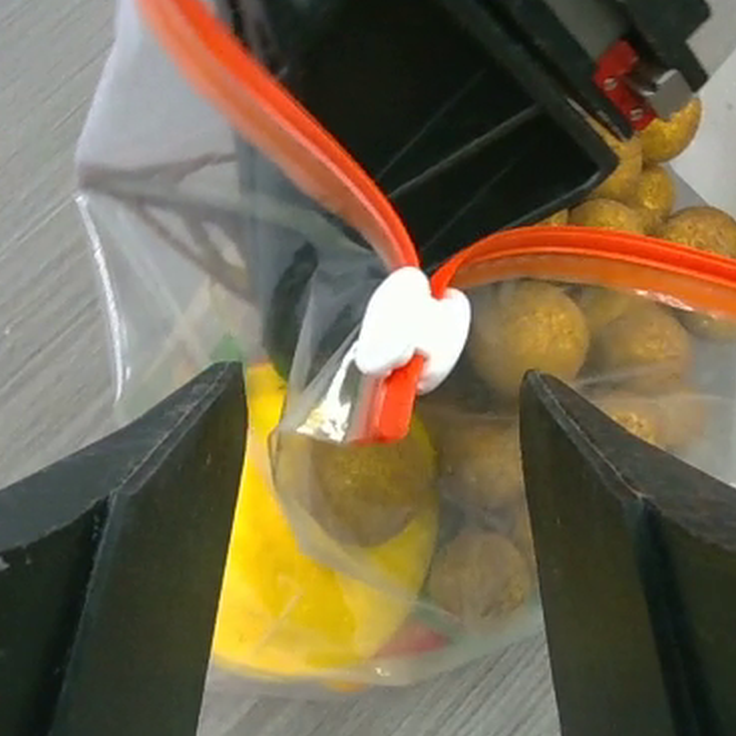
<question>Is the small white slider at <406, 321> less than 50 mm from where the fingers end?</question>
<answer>yep</answer>
